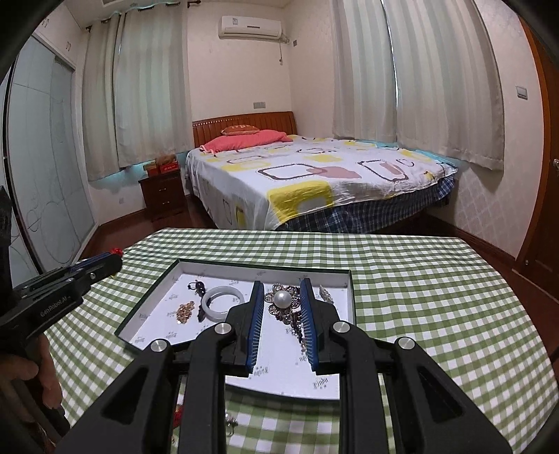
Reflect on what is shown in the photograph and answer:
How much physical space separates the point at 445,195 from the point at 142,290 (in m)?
1.56

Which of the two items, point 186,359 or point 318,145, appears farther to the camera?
point 318,145

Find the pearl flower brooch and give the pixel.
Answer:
(281, 299)

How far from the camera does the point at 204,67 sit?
73.93 inches

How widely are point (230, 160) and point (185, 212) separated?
112.5 cm

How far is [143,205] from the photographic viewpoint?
2163mm

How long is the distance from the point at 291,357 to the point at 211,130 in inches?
100.36

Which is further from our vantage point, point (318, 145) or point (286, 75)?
point (286, 75)

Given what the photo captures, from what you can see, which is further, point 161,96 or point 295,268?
point 161,96

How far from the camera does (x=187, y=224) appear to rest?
6.094 ft

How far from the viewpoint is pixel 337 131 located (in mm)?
1996

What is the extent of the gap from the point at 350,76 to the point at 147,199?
2345 millimetres

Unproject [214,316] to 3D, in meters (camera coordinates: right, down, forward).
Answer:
(-0.103, 0.125, 0.296)

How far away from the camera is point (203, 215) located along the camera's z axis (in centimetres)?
198.1

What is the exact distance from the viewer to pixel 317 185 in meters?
0.64

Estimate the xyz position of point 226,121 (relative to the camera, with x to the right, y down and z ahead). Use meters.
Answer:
(-0.670, -1.361, 2.260)

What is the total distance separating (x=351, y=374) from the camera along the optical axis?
0.05m

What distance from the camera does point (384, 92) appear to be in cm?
131.9
